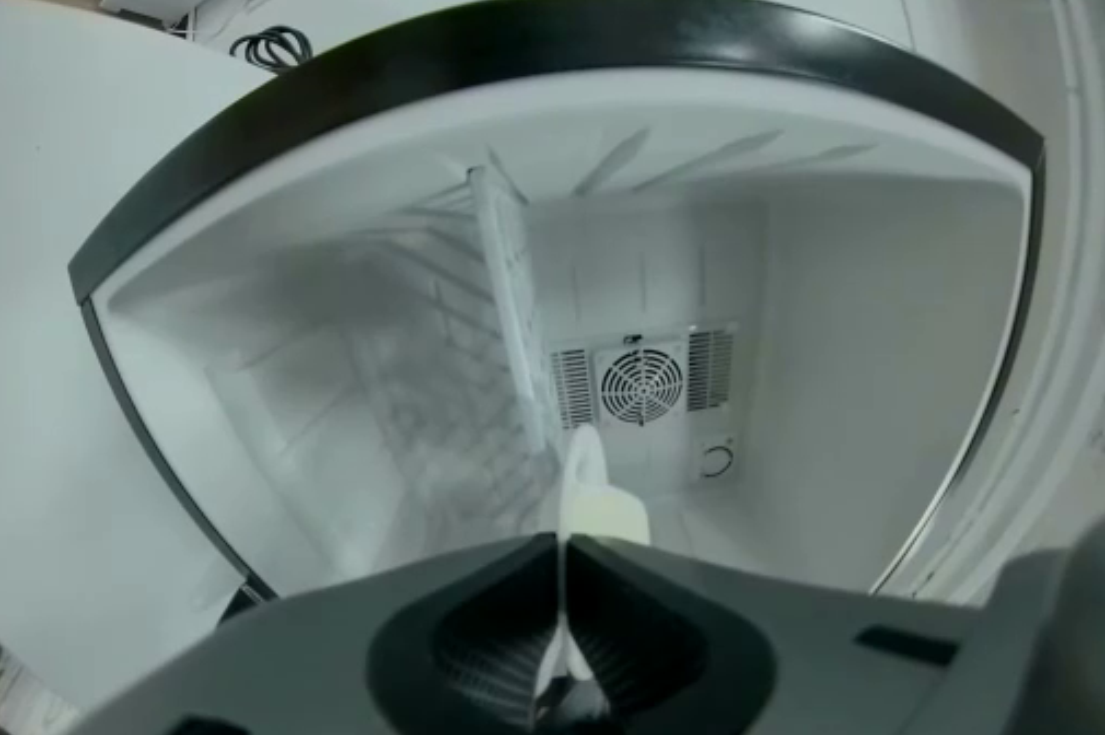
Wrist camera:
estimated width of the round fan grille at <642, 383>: 7.7 cm
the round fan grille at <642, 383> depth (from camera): 30.9 cm
